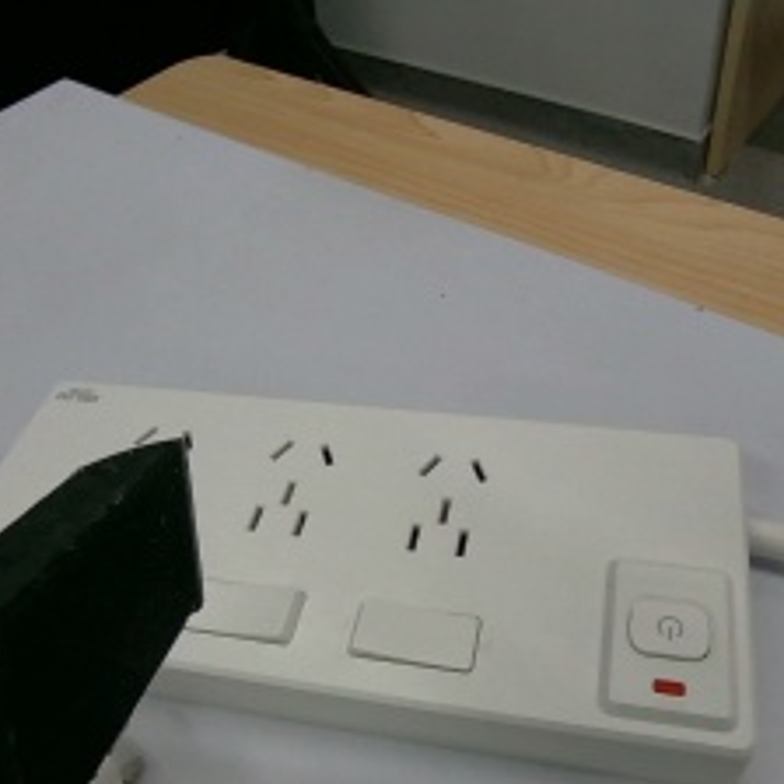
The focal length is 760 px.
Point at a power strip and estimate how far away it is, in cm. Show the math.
Location: (477, 568)
Opposite edges: (326, 721), (378, 411)
Size in pixels = sqrt((378 - 326)**2 + (721 - 411)**2) = 314 px
Physical size ~ 8.6 cm
Distance from the camera = focal length * physical size / size in pixels = 760 * 8.6 / 314 = 20.8 cm
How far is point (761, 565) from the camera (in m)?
0.21
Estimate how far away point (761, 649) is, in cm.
19.5
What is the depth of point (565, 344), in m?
0.27
